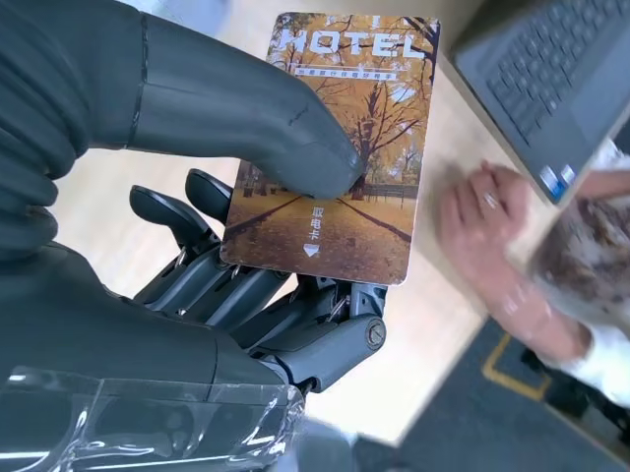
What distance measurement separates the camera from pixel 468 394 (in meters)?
1.87

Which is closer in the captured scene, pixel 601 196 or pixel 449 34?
pixel 449 34

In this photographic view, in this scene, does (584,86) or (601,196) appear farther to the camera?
(601,196)

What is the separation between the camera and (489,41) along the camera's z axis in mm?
380

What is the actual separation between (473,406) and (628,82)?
1778mm

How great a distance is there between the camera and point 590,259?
0.71 metres

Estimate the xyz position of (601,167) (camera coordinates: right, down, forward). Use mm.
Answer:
(562, -135, 786)

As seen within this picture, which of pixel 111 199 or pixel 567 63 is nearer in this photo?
pixel 111 199

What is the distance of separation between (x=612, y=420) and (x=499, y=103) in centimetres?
203.9

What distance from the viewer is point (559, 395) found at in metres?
2.10

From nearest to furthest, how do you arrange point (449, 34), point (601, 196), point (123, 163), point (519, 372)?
point (123, 163) → point (449, 34) → point (601, 196) → point (519, 372)

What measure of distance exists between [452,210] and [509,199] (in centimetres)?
5.5

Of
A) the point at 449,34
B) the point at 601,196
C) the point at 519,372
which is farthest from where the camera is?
the point at 519,372

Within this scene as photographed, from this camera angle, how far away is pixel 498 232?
0.40 m

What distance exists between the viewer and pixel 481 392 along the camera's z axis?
1899 millimetres

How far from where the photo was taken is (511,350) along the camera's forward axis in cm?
190.2

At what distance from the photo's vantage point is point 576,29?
0.41 metres

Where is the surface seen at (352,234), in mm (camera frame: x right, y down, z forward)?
(11, 0, 125)

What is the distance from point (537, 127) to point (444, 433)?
5.879 feet

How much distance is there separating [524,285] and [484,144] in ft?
0.54

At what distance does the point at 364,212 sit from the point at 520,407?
2361 millimetres

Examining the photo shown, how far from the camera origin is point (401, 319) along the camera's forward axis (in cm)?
46.1

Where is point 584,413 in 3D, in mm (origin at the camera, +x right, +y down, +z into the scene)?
(1320, 872, 1954)
